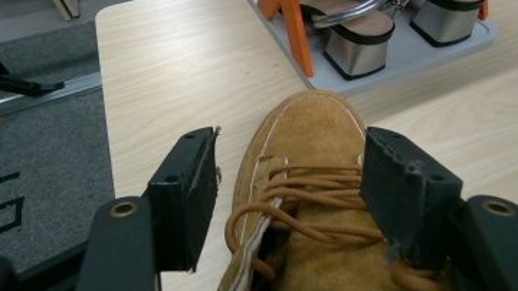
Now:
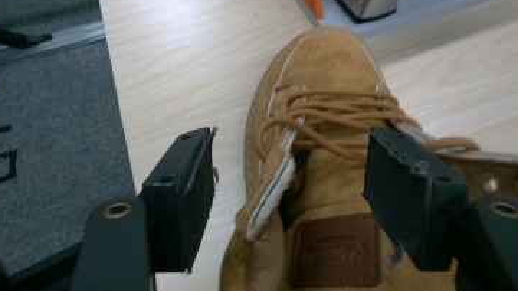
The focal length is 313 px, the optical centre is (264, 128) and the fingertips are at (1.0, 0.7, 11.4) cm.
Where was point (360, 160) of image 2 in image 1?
[338, 244]
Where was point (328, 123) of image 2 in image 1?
[308, 200]
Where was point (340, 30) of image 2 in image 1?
[325, 95]
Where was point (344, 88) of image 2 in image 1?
[326, 160]
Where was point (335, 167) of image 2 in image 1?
[315, 249]
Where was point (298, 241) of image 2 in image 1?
out of view
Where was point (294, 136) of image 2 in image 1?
[268, 221]
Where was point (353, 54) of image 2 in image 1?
[337, 119]
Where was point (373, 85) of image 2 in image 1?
[356, 155]
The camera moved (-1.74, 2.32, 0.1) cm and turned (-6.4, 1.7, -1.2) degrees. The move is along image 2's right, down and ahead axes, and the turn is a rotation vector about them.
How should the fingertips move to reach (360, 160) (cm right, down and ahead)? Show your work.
Match in image 1: (338, 244)
Lens distortion: small
Without the rotation = (338, 244) rotated by (6.4, -1.7, 1.2) degrees = (324, 206)
Parallax in y = 206 − 160 = 46 px
Pixels from centre = 206 − 128 = 78 px
Depth = (focal length × move down − pixels from centre × move ahead) / parallax = (313 × 2.32 − 78 × 0.1) / 46 = (726.16 − 7.8) / 46 = 718.36 / 46 = 15.6 cm
Right of the camera = (x − centre x) × depth / focal length = (360 − 264) × 15.6 / 313 = 4.8 cm
Down from the camera = (y − centre y) × depth / focal length = (160 − 128) × 15.6 / 313 = 1.6 cm
From the fingertips = (right, down, depth) − fingertips = (4.8, 1.6, 15.6) − (1.0, 0.7, 11.4) = (3.8, 0.9, 4.2) cm
If I closed now, would that point be between the fingertips? no
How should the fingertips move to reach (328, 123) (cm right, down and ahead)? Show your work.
Match in image 1: (308, 200)
Lens distortion: small
Without the rotation = (308, 200) rotated by (6.4, -1.7, 1.2) degrees = (297, 165)
Parallax in y = 165 − 123 = 42 px
Pixels from centre = 165 − 128 = 37 px
Depth = (focal length × move down − pixels from centre × move ahead) / parallax = (313 × 2.32 − 37 × 0.1) / 42 = (726.16 − 3.7) / 42 = 722.46 / 42 = 17.2 cm
Right of the camera = (x − centre x) × depth / focal length = (328 − 264) × 17.2 / 313 = 3.5 cm
Down from the camera = (y − centre y) × depth / focal length = (123 − 128) × 17.2 / 313 = -0.3 cm
From the fingertips = (right, down, depth) − fingertips = (3.5, -0.3, 17.2) − (1.0, 0.7, 11.4) = (2.5, -1.0, 5.8) cm
If I closed now, would that point be between the fingertips? no
